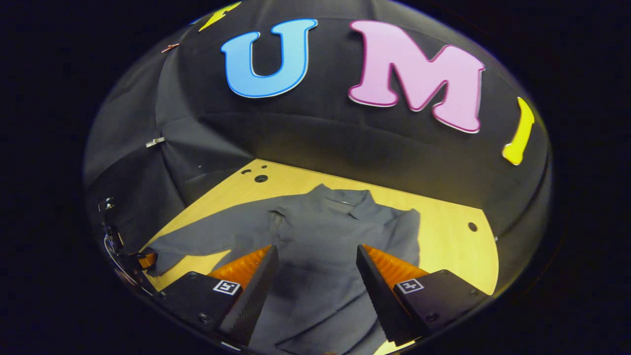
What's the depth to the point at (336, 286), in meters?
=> Its depth is about 0.250 meters.
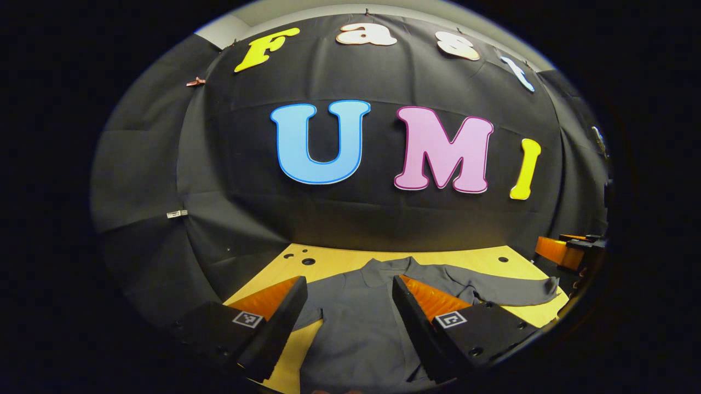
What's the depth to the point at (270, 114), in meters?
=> Its depth is about 0.506 meters.
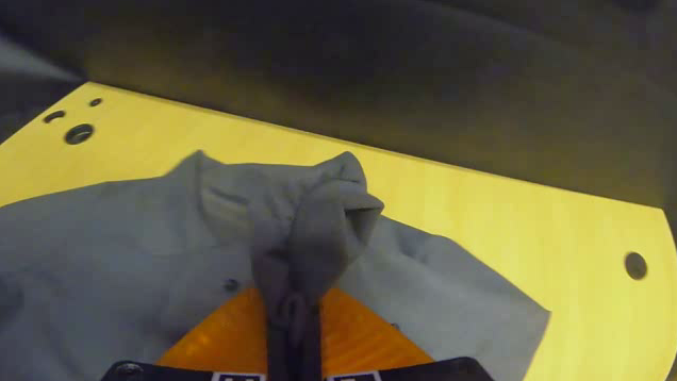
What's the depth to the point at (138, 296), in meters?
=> Its depth is about 0.252 meters.
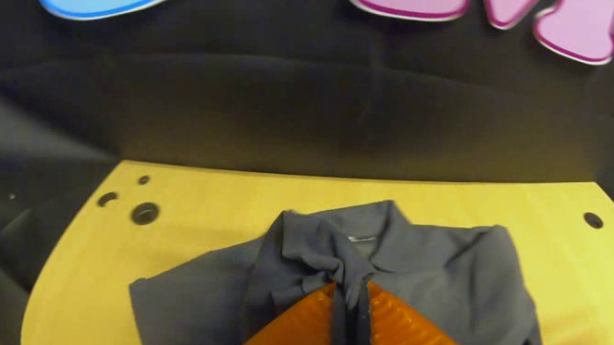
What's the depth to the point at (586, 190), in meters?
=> Its depth is about 0.444 meters.
